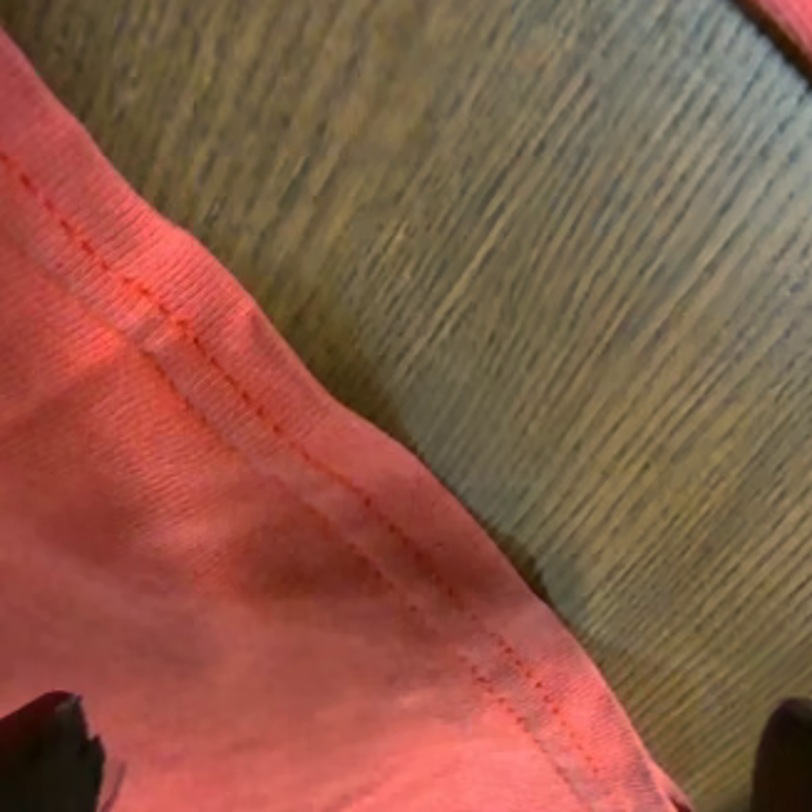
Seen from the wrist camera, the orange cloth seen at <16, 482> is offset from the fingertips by 5.2 cm to the left.
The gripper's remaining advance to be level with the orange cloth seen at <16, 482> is 1.8 cm.
